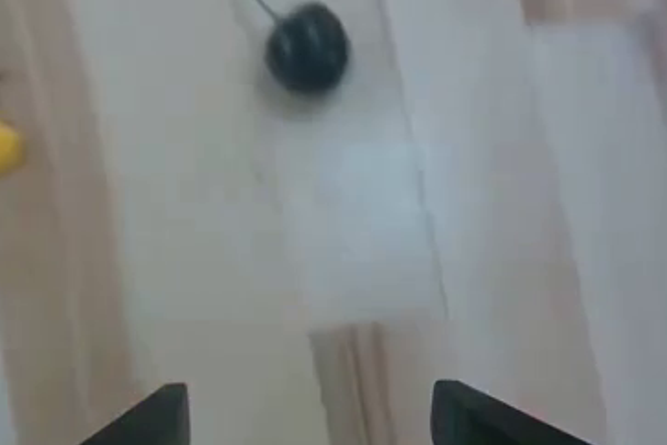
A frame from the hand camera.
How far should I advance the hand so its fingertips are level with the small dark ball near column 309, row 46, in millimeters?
83 mm or so.
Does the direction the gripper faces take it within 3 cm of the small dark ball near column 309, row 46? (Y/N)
N.
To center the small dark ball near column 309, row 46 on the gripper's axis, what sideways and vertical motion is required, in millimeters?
It's 4 mm right and 64 mm up.
